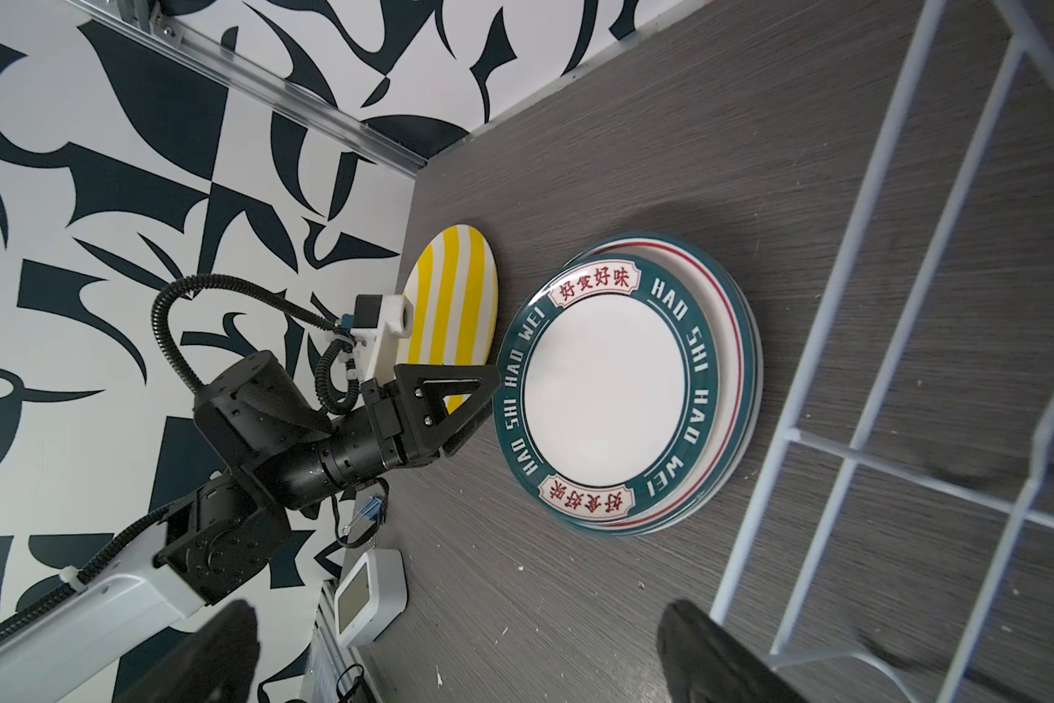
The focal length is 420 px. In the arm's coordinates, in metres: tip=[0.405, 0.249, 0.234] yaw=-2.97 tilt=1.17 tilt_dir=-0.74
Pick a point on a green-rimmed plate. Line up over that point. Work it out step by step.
Green-rimmed plate: at (602, 384)
Going straight down, the gripper lands at: (488, 623)
Gap right in the picture: about -0.100 m (measured parallel to the ground, though from here the point appears right of the landing spot)
Gap up in the picture: about 0.121 m
Picture right, in the arm's axes = (cos(yaw), sin(yaw)) = (cos(-2.97), sin(-2.97)) = (-0.985, -0.171)
Picture up, in the arm's axes = (-sin(yaw), cos(yaw)) = (0.171, -0.985)
Move = gap right * picture right + gap up * picture up = -0.100 * (-0.985, -0.171) + 0.121 * (0.171, -0.985) = (0.119, -0.102) m
Target = tip + move = (0.405, 0.249) + (0.119, -0.102) = (0.524, 0.147) m
Length of the move = sqrt(0.119^2 + (-0.102)^2) = 0.157 m
Lined up to begin with (within 0.02 m)? 0.157 >= 0.02, so no
